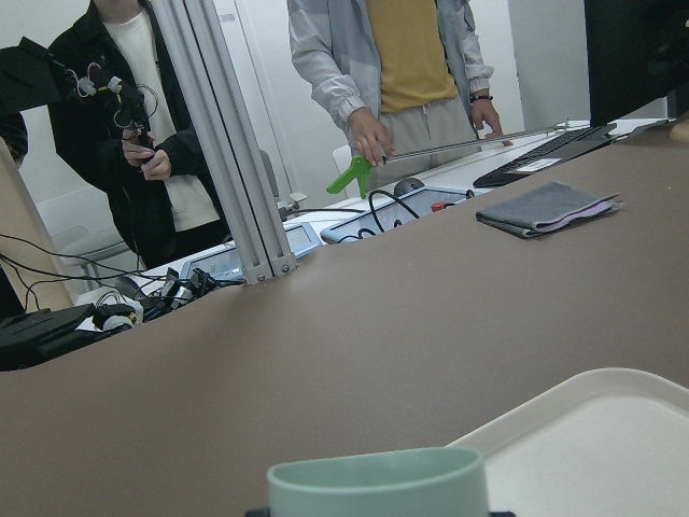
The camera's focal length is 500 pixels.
Depth to point (279,237), please. In cm, please. Format: JSON
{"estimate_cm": 63.0}
Where in the image do you see any tray, and how far from the camera (in cm)? Format: JSON
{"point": [604, 432], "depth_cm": 27.4}
